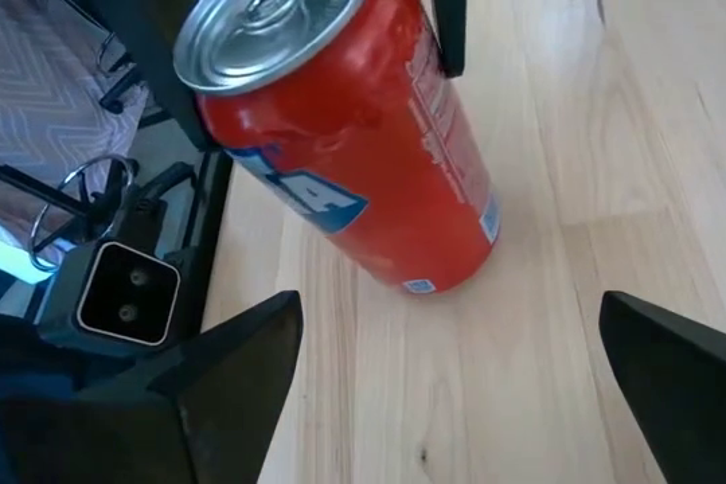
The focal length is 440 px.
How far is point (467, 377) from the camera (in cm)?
17.1
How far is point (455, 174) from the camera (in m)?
0.138
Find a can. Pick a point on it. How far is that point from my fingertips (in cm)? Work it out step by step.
Where the fingertips would meet: pixel (456, 316), depth ≈ 10.9 cm
Can: pixel (348, 149), depth ≈ 10.9 cm
Forward = object depth - fingertip depth = 10.9 - 10.9 = 0.0 cm
Right of the fingertips ≈ -2.7 cm
Down from the fingertips ≈ -4.1 cm
Distance = sqrt(forward^2 + right^2 + down^2) = sqrt(0.0^2 + (-2.7)^2 + (-4.1)^2) = 4.9 cm
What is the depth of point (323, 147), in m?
0.106
